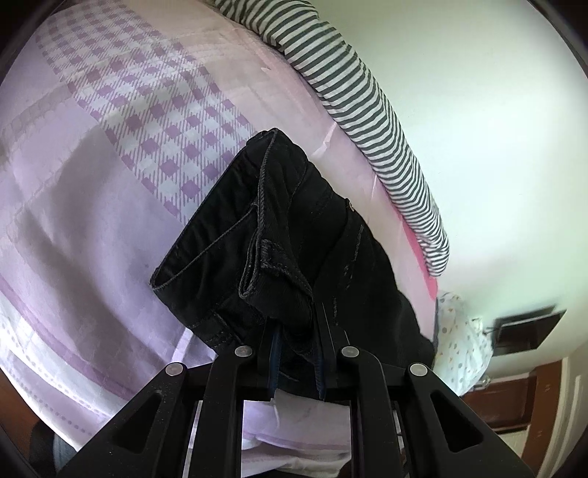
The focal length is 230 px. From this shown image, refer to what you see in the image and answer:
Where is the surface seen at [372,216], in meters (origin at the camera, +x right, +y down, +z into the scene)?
(0.141, -0.058, 0.396)

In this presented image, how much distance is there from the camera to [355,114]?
0.340 m

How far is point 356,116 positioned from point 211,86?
10.25 inches

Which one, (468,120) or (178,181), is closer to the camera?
(178,181)

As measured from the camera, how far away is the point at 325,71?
0.924 ft

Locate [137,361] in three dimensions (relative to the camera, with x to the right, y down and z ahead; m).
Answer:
(-0.100, 0.072, 0.104)

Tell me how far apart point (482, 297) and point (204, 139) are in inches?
56.34

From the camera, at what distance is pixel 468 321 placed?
100.3 cm

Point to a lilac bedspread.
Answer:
(92,191)

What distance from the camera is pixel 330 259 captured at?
0.739 feet

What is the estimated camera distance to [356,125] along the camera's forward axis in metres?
0.359

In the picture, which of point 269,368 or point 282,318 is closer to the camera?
point 269,368

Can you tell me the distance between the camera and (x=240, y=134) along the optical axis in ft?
0.670

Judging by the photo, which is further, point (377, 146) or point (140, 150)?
point (377, 146)

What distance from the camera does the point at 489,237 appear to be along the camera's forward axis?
2.101 ft

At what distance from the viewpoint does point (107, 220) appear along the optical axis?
10.7 centimetres

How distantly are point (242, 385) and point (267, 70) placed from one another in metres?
0.363

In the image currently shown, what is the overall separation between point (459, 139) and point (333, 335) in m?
0.652
